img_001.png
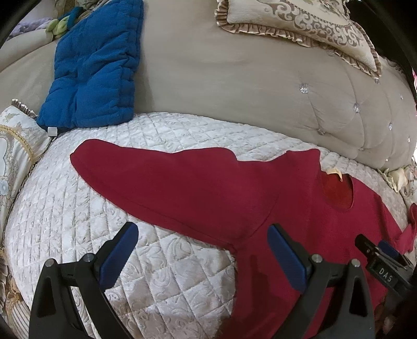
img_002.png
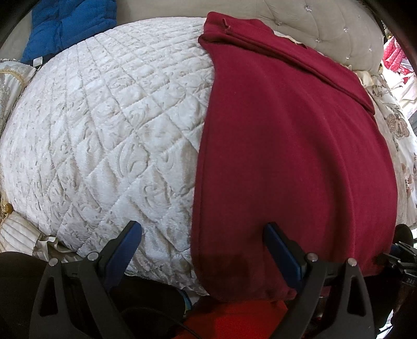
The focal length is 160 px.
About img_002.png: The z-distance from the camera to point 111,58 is 17.4 cm.
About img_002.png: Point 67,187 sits 10.7 cm from the camera.
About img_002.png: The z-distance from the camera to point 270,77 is 14.7 cm.
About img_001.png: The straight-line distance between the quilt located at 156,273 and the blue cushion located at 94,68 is 51.4 cm.
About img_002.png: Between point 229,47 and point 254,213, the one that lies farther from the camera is point 229,47.
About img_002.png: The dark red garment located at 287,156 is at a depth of 11.0 cm.
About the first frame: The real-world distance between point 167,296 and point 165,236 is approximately 7.3 cm.
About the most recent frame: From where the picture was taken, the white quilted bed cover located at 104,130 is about 12.1 cm away.
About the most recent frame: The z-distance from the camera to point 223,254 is 9.5 cm.
